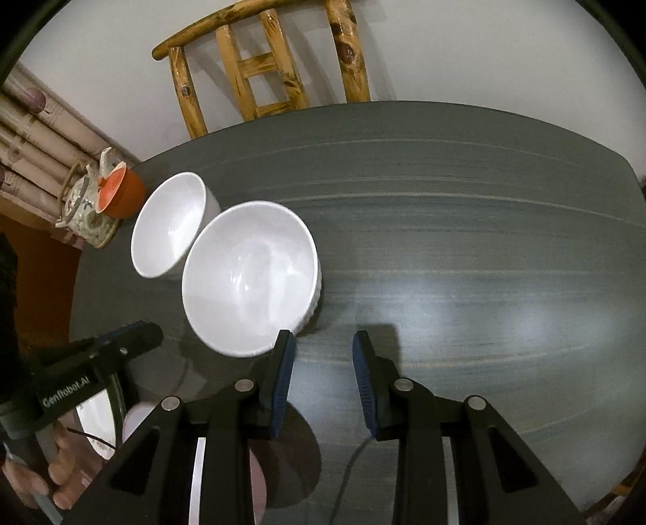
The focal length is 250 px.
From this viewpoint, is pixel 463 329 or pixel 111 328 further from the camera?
pixel 111 328

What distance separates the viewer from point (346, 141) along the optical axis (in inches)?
9.91

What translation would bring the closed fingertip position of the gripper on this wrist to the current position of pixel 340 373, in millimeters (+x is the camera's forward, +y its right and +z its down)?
(65, 14, 45)

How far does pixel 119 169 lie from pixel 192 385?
0.330 m

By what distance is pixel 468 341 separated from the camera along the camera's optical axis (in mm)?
175

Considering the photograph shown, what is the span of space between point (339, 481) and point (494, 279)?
22.7cm

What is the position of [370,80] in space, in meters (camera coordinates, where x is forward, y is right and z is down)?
(0.368, 0.093, -0.373)

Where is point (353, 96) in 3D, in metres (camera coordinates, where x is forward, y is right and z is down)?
(0.302, 0.046, -0.265)

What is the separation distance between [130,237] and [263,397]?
1.256 feet

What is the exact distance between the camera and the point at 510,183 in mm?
195

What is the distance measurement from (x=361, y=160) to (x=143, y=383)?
14.73 inches

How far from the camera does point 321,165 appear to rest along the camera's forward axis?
0.820ft

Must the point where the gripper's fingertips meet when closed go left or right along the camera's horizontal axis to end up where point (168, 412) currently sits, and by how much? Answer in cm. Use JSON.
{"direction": "left", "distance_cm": 5.0}

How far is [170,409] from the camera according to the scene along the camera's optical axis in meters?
0.060

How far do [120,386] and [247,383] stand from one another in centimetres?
30.9

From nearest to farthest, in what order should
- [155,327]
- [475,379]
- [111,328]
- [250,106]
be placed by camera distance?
[155,327], [475,379], [111,328], [250,106]

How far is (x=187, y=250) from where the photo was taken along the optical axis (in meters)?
0.187

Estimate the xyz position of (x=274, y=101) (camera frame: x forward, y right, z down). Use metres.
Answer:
(0.456, -0.107, -0.388)

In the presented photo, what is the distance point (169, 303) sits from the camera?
25.4 centimetres

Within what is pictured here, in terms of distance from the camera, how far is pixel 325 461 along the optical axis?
17.5cm

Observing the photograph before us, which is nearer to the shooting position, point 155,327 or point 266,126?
point 155,327

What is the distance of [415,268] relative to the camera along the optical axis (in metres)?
0.201

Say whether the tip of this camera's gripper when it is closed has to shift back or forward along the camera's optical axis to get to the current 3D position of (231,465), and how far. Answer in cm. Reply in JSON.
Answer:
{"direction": "back", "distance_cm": 8.5}

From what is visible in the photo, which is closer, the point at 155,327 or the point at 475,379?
the point at 155,327

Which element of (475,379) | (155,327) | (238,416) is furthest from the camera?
(475,379)

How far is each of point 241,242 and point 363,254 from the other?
10.6 cm

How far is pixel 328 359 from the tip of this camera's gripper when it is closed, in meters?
0.078
